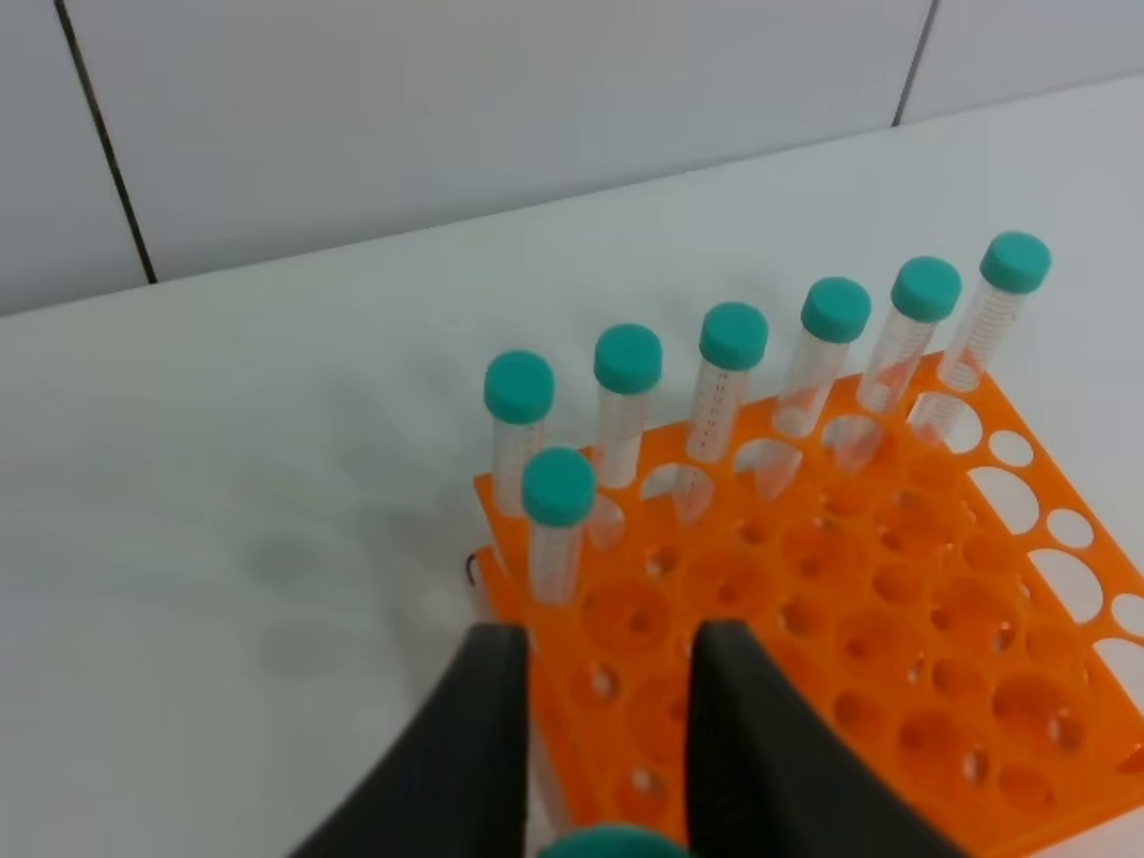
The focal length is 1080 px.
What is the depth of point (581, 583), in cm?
35.7
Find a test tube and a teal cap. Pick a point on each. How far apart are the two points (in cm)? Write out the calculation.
Test tube: at (519, 379), depth ≈ 32.0 cm
Teal cap: at (1014, 263), depth ≈ 36.8 cm
Offset in the image plane ≈ 16.9 cm
Depth offset = 36.8 - 32.0 = 4.8 cm
Distance = √(offset in the image plane² + depth offset²) = √(16.9² + 4.8²) = 17.6 cm
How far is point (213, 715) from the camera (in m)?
0.37
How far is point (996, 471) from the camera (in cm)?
44.3
